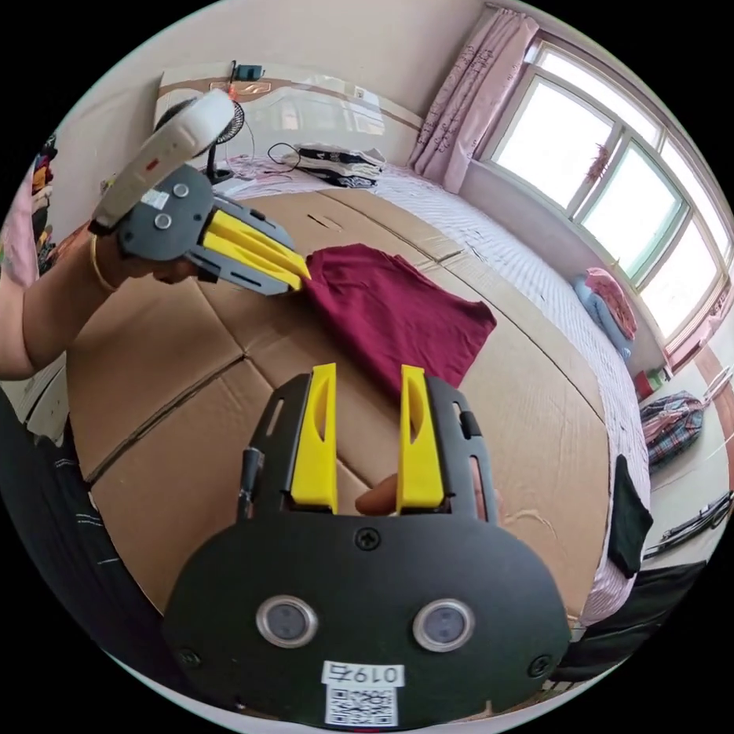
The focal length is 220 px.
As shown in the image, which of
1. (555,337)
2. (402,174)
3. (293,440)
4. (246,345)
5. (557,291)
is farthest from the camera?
(402,174)

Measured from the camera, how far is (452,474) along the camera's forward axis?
0.07 m

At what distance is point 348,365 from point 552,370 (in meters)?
0.53

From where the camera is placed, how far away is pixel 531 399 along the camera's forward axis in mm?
354

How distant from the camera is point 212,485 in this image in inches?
6.39

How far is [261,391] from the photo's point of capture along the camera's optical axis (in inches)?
8.88

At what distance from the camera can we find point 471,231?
1023 mm

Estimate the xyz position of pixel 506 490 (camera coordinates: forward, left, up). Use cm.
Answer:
(23.4, -18.6, -16.3)

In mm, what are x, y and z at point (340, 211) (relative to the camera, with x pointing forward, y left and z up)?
(580, 81, 472)

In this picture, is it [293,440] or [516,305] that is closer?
[293,440]

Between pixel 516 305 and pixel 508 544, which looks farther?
pixel 516 305

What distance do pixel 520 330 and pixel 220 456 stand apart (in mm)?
659

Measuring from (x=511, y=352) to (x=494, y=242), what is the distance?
1044 mm

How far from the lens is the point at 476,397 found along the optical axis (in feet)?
1.01

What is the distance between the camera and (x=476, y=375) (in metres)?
0.34

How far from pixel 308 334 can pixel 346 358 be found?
61mm

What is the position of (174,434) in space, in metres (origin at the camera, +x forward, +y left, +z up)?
(0.173, 0.201, -0.069)

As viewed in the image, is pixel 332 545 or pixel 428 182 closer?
pixel 332 545

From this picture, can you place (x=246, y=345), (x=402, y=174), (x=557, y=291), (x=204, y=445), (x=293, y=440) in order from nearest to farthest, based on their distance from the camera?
(x=293, y=440)
(x=204, y=445)
(x=246, y=345)
(x=557, y=291)
(x=402, y=174)

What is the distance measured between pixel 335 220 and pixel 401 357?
479 millimetres

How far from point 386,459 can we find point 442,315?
25.0 centimetres

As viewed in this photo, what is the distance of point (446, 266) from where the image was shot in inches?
22.01

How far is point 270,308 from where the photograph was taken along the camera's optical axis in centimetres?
29.0
